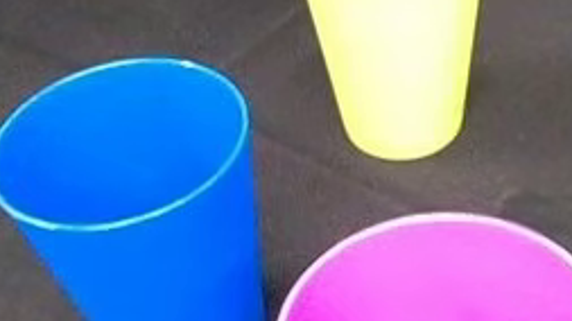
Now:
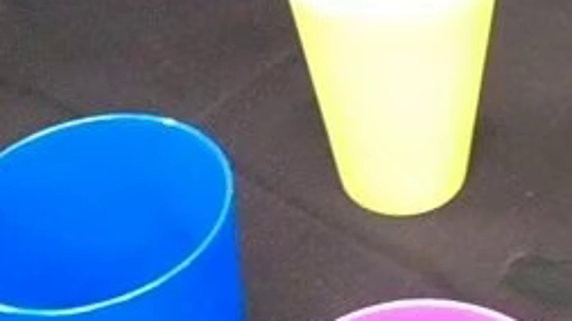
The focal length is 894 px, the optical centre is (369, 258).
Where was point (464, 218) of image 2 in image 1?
[461, 160]
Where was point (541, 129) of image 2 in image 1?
[532, 79]
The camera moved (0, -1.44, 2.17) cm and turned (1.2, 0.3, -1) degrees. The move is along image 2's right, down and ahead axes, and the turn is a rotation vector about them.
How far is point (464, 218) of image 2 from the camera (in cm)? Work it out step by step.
Same point in image 1: (461, 160)
Lens distortion: small
Corrected for the turn = (461, 160) rotated by (-1.2, -0.3, 1) degrees = (458, 181)
Parallax in y = 181 - 218 = -37 px
Pixels from centre = 181 - 258 = -77 px
Depth = (focal length · move down - pixels from centre · move ahead) / parallax = (894 · (-1.44) - (-77) · 2.17) / (-37) = (-1287.36 - (-167.09)) / (-37) = -1120.27 / (-37) = 30.3 cm
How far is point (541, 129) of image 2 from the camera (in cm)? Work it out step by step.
Same point in image 1: (532, 79)
Lens distortion: small
Corrected for the turn = (532, 79) rotated by (-1.2, -0.3, 1) degrees = (529, 101)
Parallax in y = 101 - 129 = -28 px
Pixels from centre = 101 - 258 = -157 px
Depth = (focal length · move down - pixels from centre · move ahead) / parallax = (894 · (-1.44) - (-157) · 2.17) / (-28) = (-1287.36 - (-340.69)) / (-28) = -946.67 / (-28) = 33.8 cm
